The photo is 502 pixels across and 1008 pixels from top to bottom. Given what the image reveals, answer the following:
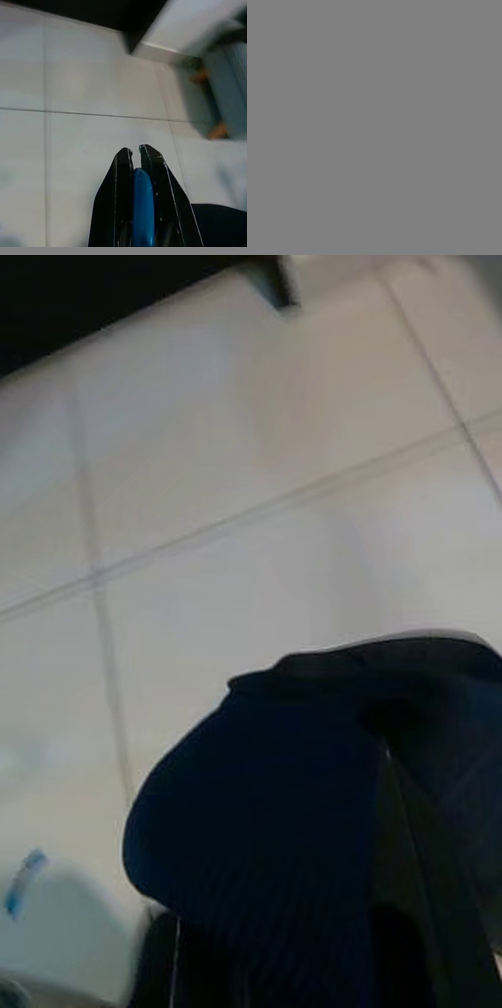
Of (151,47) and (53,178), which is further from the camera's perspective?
(151,47)

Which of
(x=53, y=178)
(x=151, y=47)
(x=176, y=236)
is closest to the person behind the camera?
(x=176, y=236)

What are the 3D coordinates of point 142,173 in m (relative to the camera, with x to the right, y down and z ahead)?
(0.007, 0.019, 0.082)

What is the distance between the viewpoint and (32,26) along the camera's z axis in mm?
920

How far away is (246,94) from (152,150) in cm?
91.7

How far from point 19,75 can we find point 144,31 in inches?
22.67

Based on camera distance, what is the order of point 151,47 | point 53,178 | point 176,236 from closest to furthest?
point 176,236
point 53,178
point 151,47

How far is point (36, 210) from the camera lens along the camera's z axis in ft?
2.211

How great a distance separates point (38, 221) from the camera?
66.5cm

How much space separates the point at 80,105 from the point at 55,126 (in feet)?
0.442

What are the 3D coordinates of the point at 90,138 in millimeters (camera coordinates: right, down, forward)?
(-126, 57, 844)

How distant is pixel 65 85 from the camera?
2.894ft

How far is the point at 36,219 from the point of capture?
2.178 ft

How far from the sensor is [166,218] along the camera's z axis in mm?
70

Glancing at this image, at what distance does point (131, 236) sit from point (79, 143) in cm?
77.2

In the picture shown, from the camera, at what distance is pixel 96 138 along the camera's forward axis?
85.3cm

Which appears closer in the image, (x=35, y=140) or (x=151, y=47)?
(x=35, y=140)

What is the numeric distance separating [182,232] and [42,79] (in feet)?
2.883

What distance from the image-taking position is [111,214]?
71 millimetres

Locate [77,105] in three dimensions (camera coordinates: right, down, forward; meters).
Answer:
(-0.184, -0.070, 0.872)

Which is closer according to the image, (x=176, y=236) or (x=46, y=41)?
(x=176, y=236)

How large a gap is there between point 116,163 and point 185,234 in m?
0.037

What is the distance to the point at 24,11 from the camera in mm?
930
